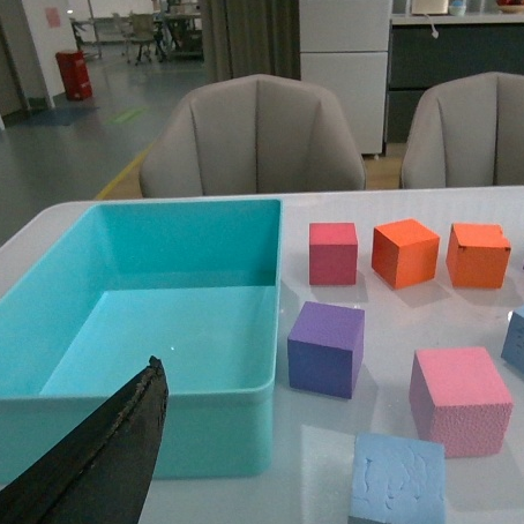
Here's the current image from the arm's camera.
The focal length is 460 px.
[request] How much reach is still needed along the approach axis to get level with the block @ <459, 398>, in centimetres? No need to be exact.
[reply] For the fingertips to be even with the block @ <459, 398>, the arm must advance 17 centimetres.
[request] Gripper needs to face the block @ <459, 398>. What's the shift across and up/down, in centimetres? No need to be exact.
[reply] To center the block @ <459, 398> on the tool axis, the gripper moves 11 centimetres to the right and 19 centimetres down.
